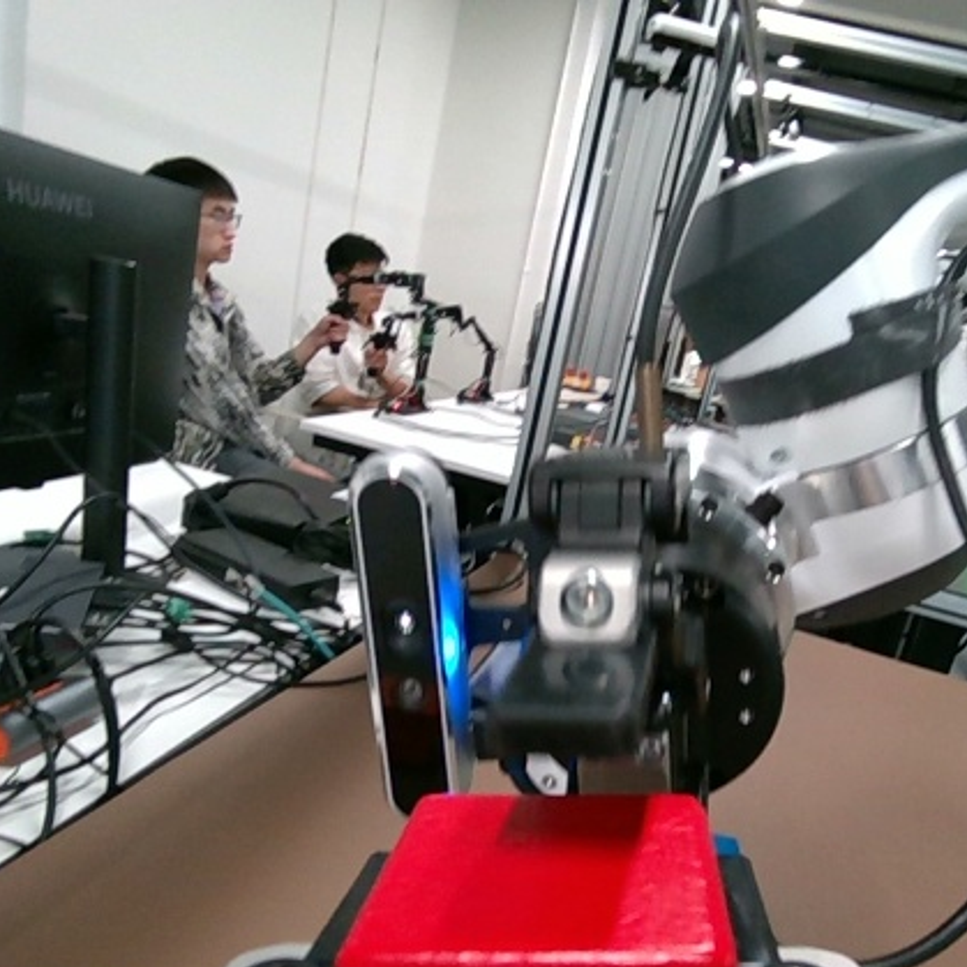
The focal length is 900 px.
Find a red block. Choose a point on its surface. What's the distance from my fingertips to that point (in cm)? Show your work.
Where the fingertips would meet: at (558, 902), depth: about 16.4 cm
Red block: at (538, 956), depth: about 11.7 cm
Ahead = object depth - fingertip depth = 11.7 - 16.4 = -4.7 cm
Right of the fingertips: about 0.0 cm
Down from the fingertips: about -1.1 cm
Total distance = sqrt(ahead^2 + right^2 + down^2) = sqrt((-4.7)^2 + 0.0^2 + (-1.1)^2) = 4.8 cm
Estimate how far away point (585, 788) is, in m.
0.268
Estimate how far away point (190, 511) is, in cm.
108.6
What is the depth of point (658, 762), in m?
0.280
